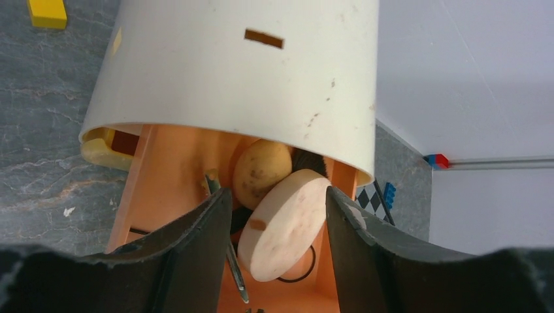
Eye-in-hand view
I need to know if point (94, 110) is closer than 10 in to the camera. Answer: yes
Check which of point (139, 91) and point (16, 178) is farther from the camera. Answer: Point (16, 178) is further.
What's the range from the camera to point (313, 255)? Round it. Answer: Looks like 10 in.
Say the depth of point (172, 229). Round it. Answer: Looks like 3 in.
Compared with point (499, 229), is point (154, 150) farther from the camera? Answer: no
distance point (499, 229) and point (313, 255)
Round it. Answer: Approximately 31 in.
